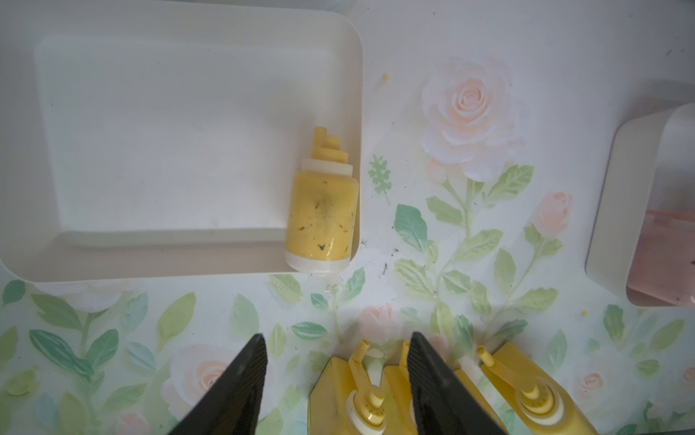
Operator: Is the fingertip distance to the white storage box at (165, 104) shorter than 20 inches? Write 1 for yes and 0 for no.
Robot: 1
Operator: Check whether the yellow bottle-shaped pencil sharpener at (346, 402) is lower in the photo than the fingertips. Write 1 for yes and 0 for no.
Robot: 1
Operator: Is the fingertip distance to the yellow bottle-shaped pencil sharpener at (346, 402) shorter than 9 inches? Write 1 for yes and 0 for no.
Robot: 1
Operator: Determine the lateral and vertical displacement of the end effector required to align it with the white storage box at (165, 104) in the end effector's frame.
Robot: left: 5.9 inches; up: 2.7 inches
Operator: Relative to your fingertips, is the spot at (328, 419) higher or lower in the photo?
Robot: lower
